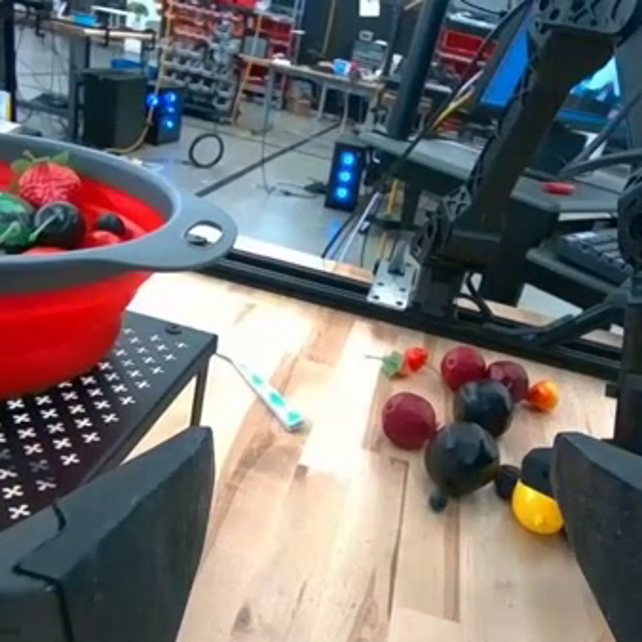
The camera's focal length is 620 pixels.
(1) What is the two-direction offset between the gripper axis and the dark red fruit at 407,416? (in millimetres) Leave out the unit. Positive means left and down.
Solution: -55, 182
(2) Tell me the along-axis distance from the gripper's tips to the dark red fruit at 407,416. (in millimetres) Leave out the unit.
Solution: 383
